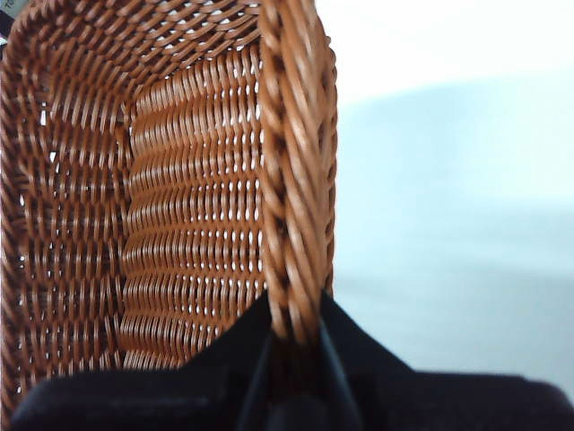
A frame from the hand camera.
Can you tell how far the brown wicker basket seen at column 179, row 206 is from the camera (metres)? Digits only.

0.224

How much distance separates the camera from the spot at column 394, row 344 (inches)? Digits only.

11.4

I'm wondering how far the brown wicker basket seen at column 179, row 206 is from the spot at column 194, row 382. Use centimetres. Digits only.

17.7

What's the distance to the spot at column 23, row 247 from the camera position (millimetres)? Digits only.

218

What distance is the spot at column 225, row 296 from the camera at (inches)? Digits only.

7.7

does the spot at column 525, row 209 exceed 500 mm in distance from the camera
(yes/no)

no

